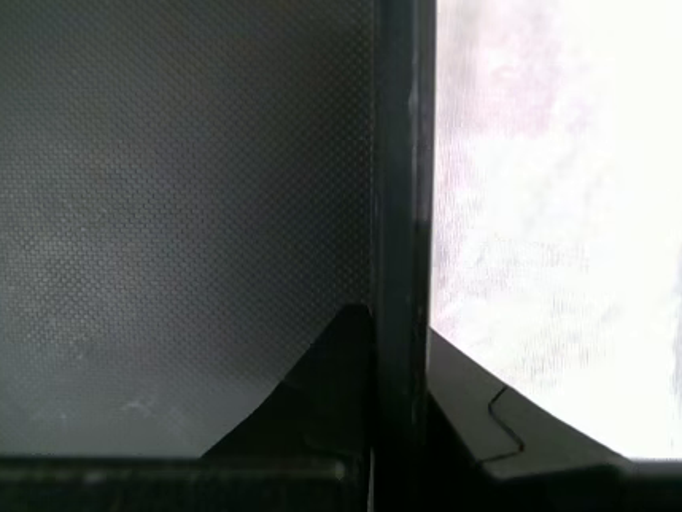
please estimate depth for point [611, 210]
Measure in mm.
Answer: 239 millimetres
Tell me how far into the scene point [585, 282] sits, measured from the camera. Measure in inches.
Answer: 9.4 inches
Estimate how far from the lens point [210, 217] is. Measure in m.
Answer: 0.140 metres
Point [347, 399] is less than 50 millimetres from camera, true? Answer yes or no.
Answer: no
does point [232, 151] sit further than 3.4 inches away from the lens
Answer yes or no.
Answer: yes
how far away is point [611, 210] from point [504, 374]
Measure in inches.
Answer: 3.0 inches
